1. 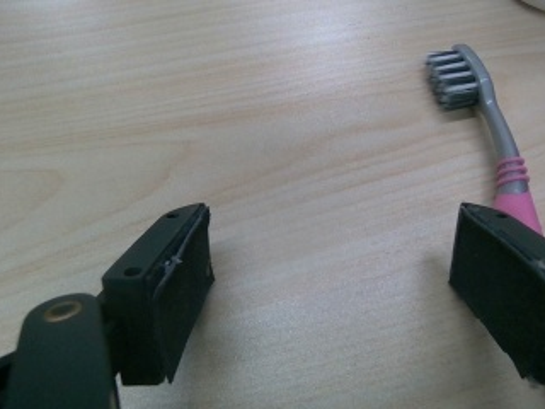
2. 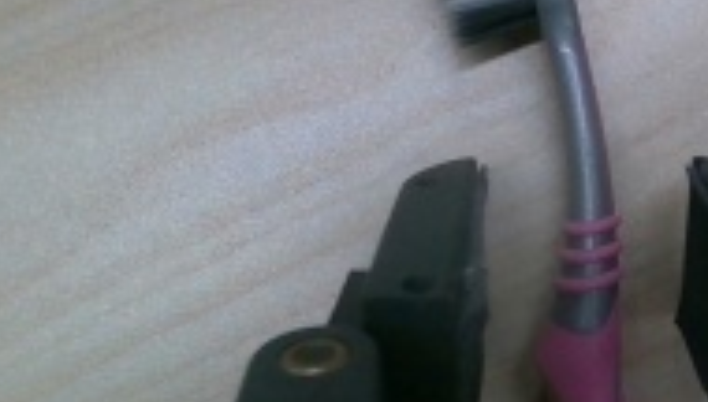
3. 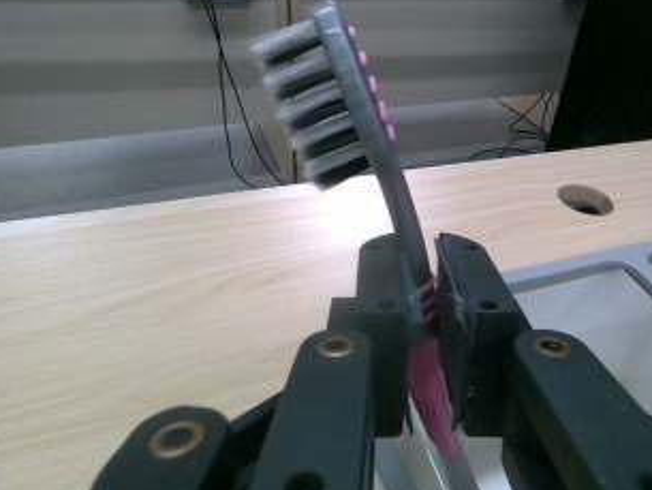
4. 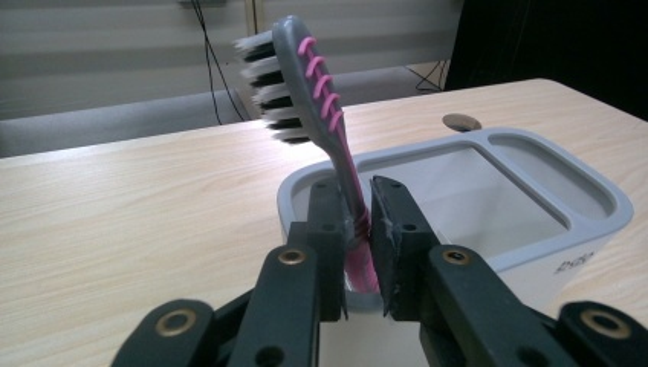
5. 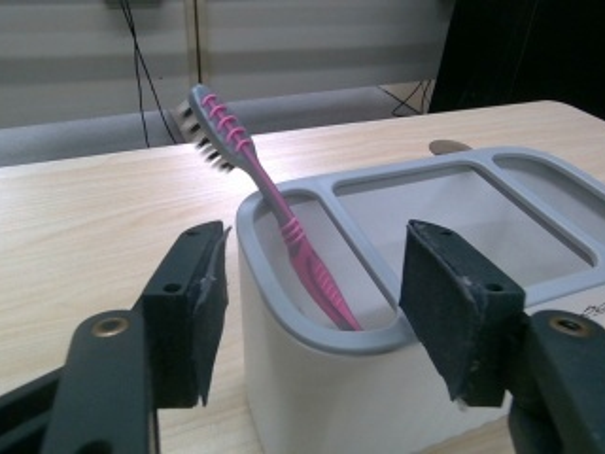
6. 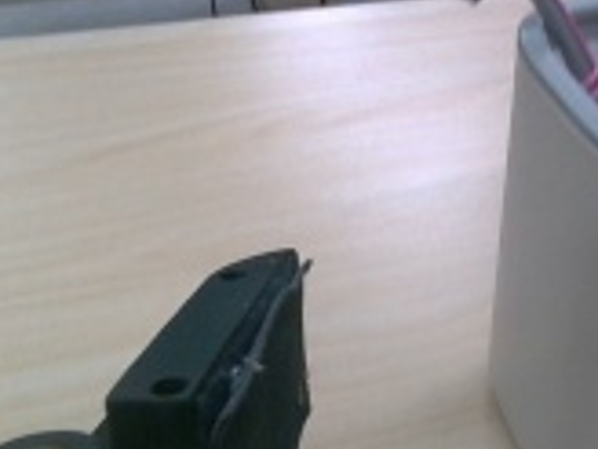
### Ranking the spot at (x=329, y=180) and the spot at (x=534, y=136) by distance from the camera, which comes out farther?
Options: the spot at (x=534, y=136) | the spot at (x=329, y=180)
the spot at (x=329, y=180)

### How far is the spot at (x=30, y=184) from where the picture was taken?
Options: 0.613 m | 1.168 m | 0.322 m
0.322 m

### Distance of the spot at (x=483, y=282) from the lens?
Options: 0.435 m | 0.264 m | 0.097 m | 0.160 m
0.264 m

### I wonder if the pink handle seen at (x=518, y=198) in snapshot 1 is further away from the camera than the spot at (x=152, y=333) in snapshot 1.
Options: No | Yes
Yes

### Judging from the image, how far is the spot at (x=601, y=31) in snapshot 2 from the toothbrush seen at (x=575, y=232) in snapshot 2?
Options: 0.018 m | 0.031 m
0.031 m

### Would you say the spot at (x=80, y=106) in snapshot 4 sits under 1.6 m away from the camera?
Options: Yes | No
Yes

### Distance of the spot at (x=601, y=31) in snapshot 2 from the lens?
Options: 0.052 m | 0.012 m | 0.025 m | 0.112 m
0.112 m

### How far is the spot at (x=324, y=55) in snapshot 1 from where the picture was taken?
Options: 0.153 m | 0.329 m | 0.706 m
0.153 m

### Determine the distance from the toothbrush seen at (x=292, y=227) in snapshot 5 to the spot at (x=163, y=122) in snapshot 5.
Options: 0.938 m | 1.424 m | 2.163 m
1.424 m

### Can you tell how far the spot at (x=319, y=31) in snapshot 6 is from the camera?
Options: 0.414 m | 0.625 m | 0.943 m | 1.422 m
0.414 m

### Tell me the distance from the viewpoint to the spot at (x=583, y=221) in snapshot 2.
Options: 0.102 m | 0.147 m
0.102 m

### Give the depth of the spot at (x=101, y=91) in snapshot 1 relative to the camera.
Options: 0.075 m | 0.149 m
0.149 m

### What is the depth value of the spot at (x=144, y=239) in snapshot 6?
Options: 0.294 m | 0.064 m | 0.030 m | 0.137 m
0.294 m

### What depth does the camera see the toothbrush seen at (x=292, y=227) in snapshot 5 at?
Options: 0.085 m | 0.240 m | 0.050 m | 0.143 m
0.143 m

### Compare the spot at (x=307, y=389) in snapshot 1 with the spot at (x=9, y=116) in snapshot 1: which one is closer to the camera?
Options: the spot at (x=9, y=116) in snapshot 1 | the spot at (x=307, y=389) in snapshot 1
the spot at (x=307, y=389) in snapshot 1

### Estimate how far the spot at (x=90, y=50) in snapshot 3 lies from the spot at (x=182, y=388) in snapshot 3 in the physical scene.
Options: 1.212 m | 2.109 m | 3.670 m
1.212 m

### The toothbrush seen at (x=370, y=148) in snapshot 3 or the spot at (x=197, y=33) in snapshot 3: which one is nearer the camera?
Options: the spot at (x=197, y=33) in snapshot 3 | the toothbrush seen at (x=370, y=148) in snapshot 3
the toothbrush seen at (x=370, y=148) in snapshot 3

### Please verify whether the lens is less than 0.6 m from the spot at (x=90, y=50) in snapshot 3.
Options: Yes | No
No

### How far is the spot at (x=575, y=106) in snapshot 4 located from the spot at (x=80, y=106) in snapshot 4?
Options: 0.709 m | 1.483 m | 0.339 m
1.483 m

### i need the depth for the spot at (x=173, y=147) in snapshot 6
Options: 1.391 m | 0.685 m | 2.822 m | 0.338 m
0.338 m

